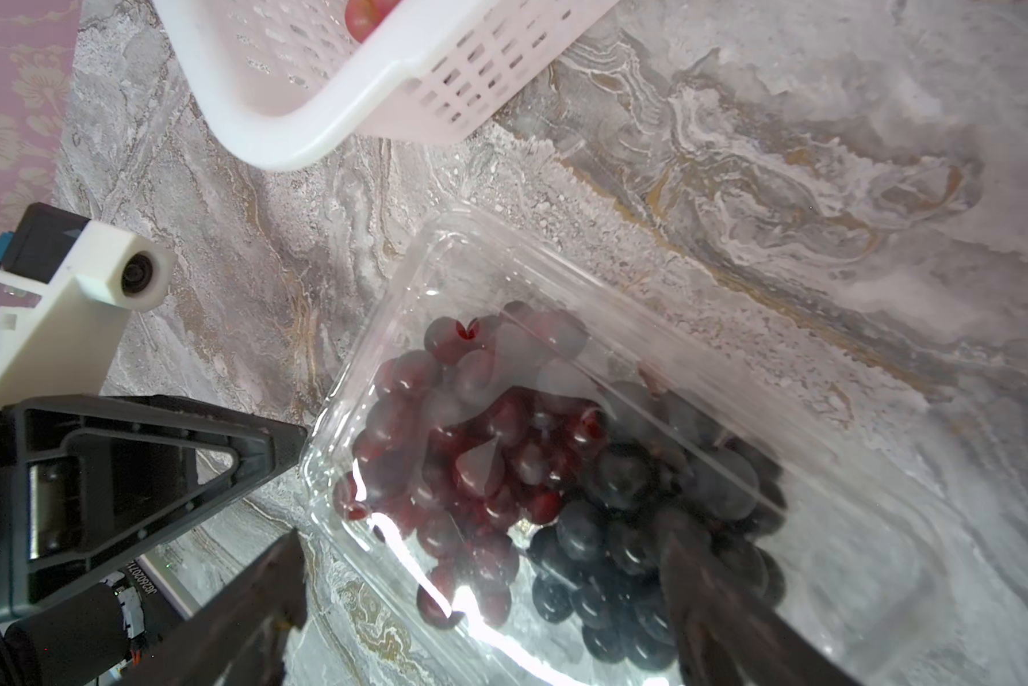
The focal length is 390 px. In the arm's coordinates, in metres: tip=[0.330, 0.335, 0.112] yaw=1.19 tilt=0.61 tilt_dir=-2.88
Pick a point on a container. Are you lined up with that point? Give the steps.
Container: at (865, 598)
Going straight down, the gripper lands at: (535, 481)
Error right in the image ≈ 0.113 m
Error up in the image ≈ -0.039 m
Image right, in the arm's axes = (cos(yaw), sin(yaw)) = (cos(1.19), sin(1.19)) = (0.372, 0.928)
Image up, in the arm's axes = (-sin(yaw), cos(yaw)) = (-0.928, 0.372)
Move = error right × image right + error up × image up = 0.113 × (0.372, 0.928) + (-0.039) × (-0.928, 0.372) = (0.078, 0.090) m
Target = tip + move = (0.330, 0.335) + (0.078, 0.090) = (0.408, 0.425) m
Length of the move = √(0.078² + 0.090²) = 0.119 m
Lined up (within 0.02 m)? 0.119 ≥ 0.02, so no
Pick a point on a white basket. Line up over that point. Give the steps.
White basket: at (290, 87)
Going straight down, the gripper lands at: (535, 481)
Error right in the image ≈ -0.076 m
Error up in the image ≈ 0.131 m
Image right, in the arm's axes = (cos(yaw), sin(yaw)) = (cos(1.19), sin(1.19)) = (0.372, 0.928)
Image up, in the arm's axes = (-sin(yaw), cos(yaw)) = (-0.928, 0.372)
Move = error right × image right + error up × image up = -0.076 × (0.372, 0.928) + 0.131 × (-0.928, 0.372) = (-0.150, -0.022) m
Target = tip + move = (0.330, 0.335) + (-0.150, -0.022) = (0.180, 0.313) m
Length of the move = √((-0.150)² + (-0.022)²) = 0.152 m
Lined up already (within 0.02 m)? 0.152 ≥ 0.02, so no
